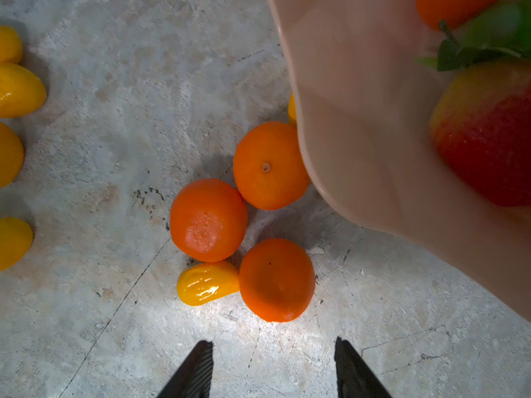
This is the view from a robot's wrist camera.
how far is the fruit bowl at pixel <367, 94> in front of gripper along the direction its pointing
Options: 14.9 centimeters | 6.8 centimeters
6.8 centimeters
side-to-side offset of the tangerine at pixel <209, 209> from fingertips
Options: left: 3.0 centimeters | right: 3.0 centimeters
left: 3.0 centimeters
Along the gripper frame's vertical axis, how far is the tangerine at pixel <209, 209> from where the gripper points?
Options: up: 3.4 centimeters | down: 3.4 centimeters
up: 3.4 centimeters
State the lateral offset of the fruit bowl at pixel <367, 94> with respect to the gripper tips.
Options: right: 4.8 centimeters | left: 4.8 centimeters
right: 4.8 centimeters
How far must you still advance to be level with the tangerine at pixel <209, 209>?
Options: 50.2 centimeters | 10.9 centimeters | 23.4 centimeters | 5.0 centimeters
5.0 centimeters
